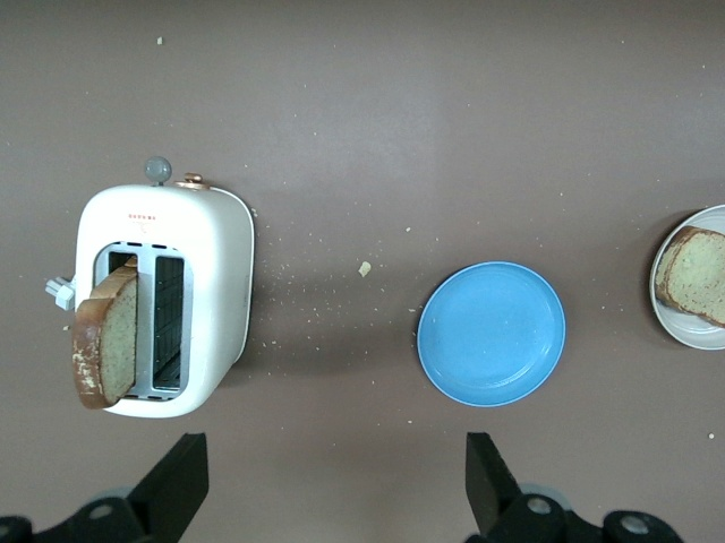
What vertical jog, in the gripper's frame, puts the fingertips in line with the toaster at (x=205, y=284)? up 34 millimeters
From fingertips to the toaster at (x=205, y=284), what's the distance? 277 millimeters
